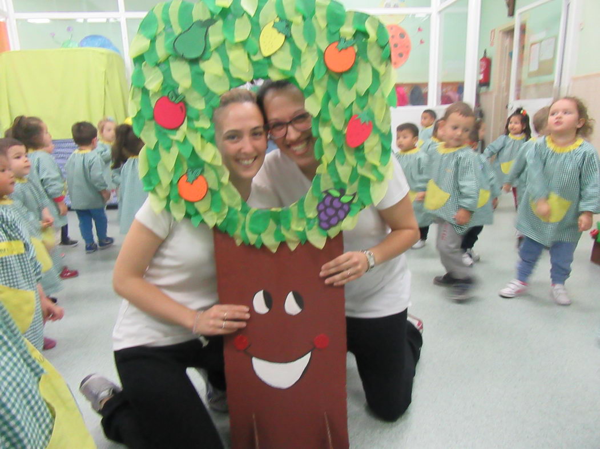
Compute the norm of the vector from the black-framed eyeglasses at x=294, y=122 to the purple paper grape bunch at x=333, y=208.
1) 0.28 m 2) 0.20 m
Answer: 1)
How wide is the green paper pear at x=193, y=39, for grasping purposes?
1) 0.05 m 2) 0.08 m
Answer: 2)
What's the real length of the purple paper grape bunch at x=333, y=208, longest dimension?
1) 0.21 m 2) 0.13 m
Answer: 2)
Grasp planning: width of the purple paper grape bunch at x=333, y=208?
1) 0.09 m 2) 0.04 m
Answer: 1)
